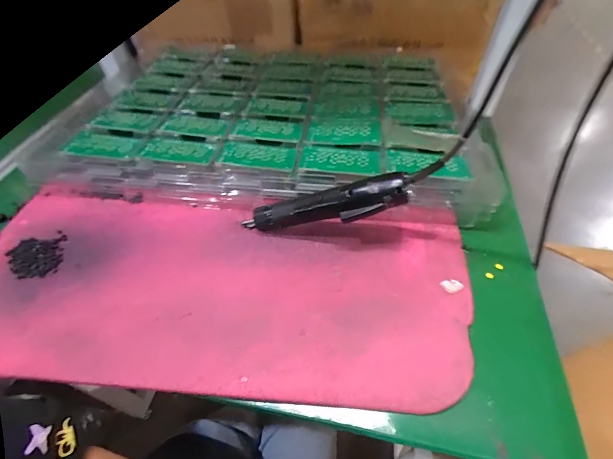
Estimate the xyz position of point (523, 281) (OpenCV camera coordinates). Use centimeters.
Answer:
(25.8, 6.2, 39.3)

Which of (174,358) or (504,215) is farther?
(504,215)

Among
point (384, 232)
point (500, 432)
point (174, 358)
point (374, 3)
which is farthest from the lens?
point (374, 3)

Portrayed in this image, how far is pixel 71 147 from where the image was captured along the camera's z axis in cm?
51.1

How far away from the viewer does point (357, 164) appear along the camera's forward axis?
1.479 feet

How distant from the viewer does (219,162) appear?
0.461 meters

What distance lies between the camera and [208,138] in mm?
509

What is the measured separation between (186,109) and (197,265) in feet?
0.976

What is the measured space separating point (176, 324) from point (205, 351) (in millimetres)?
50

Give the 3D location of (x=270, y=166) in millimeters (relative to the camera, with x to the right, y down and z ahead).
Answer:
(-49, -87, 458)

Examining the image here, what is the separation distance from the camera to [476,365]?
330 mm

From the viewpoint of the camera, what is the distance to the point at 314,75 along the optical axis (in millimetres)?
618

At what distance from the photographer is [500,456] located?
0.937 ft

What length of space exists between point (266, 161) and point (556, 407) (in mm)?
414

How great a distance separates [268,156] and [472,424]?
1.271 feet

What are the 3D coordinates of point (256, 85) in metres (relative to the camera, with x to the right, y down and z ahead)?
(-0.087, -0.252, 0.581)

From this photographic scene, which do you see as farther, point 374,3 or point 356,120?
point 374,3

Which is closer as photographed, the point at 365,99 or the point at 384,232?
the point at 384,232

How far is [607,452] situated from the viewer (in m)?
0.298

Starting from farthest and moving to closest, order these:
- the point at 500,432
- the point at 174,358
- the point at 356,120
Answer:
the point at 356,120 > the point at 174,358 > the point at 500,432

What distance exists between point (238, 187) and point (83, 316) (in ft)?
0.800

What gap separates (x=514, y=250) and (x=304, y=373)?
310 millimetres

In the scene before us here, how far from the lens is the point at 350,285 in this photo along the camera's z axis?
0.389 metres
